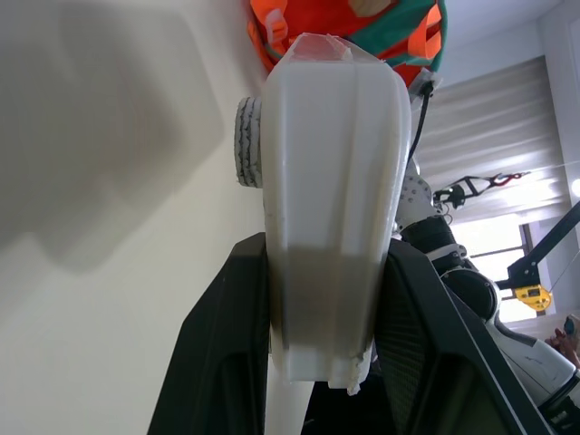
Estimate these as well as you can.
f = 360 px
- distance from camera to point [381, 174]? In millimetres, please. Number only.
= 66
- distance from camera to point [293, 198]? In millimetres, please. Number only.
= 68
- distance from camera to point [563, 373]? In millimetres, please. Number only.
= 355
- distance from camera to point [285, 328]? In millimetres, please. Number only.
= 81
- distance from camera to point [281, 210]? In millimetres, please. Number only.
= 69
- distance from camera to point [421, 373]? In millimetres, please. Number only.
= 61
